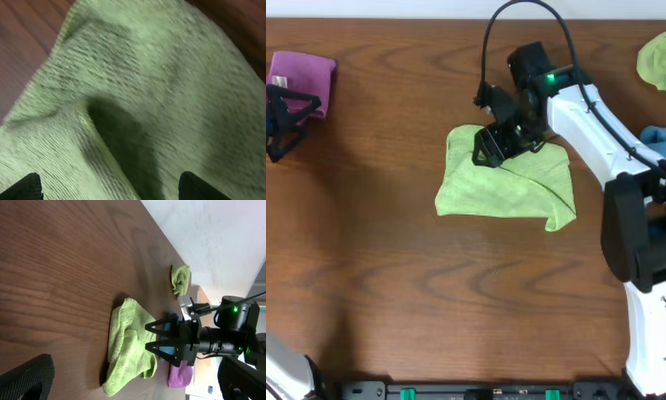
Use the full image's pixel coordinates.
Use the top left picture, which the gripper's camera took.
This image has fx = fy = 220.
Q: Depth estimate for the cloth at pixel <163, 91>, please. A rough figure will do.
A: approximately 11cm
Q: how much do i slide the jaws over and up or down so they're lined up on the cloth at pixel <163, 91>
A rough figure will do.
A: right by 3cm, up by 3cm
